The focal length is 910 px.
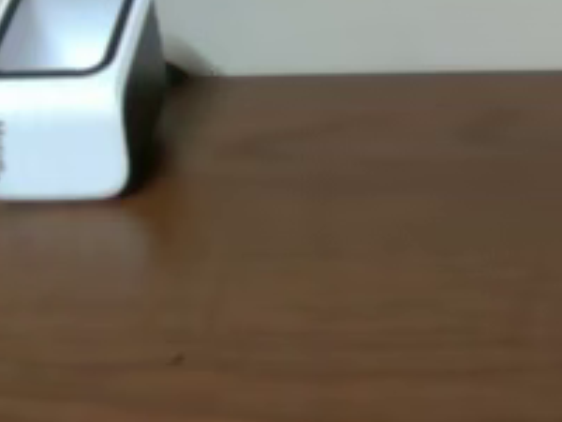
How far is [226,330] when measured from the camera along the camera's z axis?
39.9 cm

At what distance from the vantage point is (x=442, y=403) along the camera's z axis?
1.120 feet

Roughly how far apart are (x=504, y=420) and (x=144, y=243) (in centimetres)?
21.0

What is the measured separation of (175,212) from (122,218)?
27 mm

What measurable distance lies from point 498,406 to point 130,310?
172mm

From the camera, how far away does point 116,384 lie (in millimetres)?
378

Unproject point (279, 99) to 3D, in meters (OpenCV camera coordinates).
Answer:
(0.002, -0.072, 0.598)

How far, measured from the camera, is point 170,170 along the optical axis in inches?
20.94

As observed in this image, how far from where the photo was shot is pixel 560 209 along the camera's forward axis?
17.65 inches

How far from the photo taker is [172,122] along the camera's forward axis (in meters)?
0.584

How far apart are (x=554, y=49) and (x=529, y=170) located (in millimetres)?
140

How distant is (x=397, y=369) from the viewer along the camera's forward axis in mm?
362

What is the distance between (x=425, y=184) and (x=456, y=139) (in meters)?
0.056

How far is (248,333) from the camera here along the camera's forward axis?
0.395 metres

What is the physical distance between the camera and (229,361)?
38.0 cm

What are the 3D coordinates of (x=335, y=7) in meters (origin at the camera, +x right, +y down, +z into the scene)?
(0.038, -0.134, 0.601)

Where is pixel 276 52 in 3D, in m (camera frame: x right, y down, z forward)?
(0.000, -0.107, 0.625)
